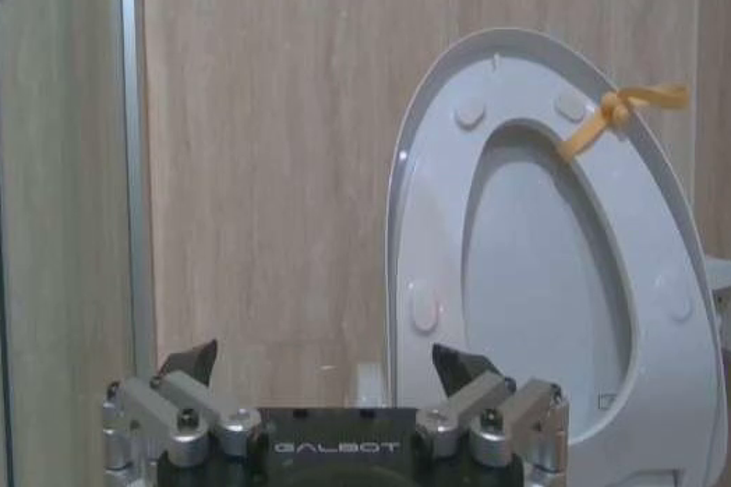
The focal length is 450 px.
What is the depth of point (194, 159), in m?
0.843
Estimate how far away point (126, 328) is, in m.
0.828
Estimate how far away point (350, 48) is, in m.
0.850
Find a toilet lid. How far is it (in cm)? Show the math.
Pixel: (537, 263)
Edges: (387, 270), (702, 265)
Size in the image = √((702 − 387)² + (270 − 265)²) = 315 px
Physical size ≈ 37.7 cm
Depth = focal length × physical size / size in the image = 450 × 37.7 / 315 = 53.9 cm
